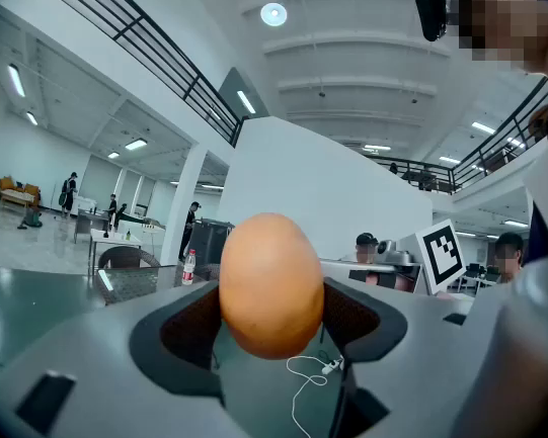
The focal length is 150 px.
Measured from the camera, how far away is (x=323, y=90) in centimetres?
416.7

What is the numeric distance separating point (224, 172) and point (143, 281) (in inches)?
165.19

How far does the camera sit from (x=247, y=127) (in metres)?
3.242

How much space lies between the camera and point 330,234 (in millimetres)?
2359

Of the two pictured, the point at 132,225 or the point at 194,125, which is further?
the point at 132,225

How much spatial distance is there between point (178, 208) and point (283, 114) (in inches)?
209.21

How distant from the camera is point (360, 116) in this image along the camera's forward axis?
15.186 ft

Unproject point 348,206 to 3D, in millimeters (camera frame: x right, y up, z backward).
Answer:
(1201, 184, -2314)

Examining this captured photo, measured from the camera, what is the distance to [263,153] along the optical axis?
9.710 ft

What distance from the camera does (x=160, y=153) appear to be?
3467mm

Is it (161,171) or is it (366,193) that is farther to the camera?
(161,171)

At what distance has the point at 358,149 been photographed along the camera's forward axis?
625.7cm

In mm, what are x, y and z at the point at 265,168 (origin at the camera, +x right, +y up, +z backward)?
(-157, 995, -2891)

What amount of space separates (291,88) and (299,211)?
4.715m

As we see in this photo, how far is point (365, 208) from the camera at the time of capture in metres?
2.228

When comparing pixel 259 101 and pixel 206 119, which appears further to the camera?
pixel 259 101

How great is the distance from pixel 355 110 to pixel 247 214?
570.3 centimetres

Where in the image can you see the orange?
[271, 282]
